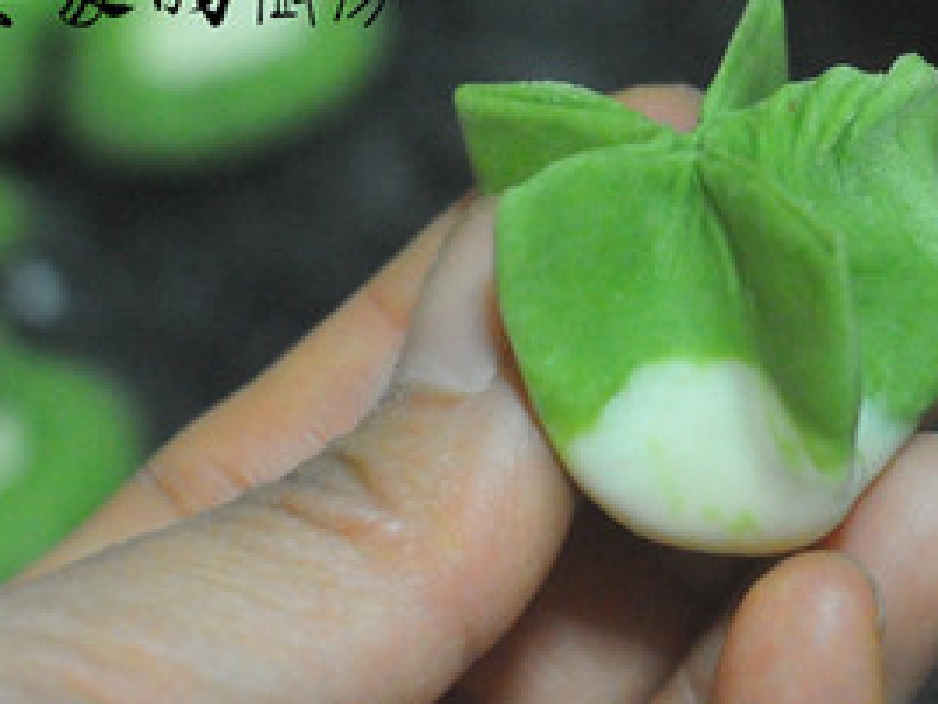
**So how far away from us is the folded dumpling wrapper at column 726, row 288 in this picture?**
14.7 in.

